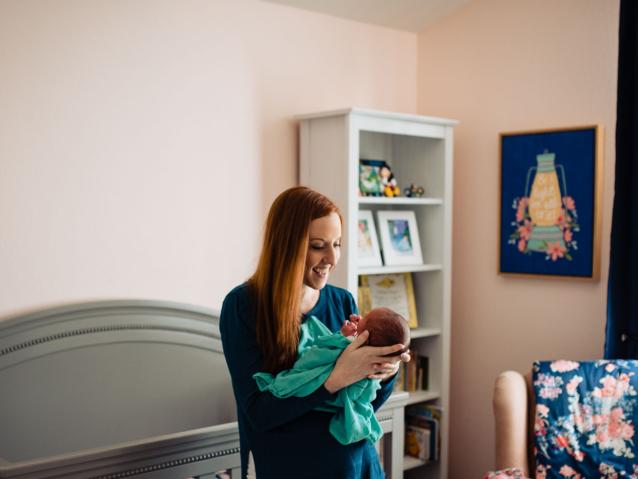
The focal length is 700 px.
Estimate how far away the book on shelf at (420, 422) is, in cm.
320.5
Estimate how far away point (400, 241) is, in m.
3.123
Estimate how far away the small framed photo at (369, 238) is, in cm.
299.4
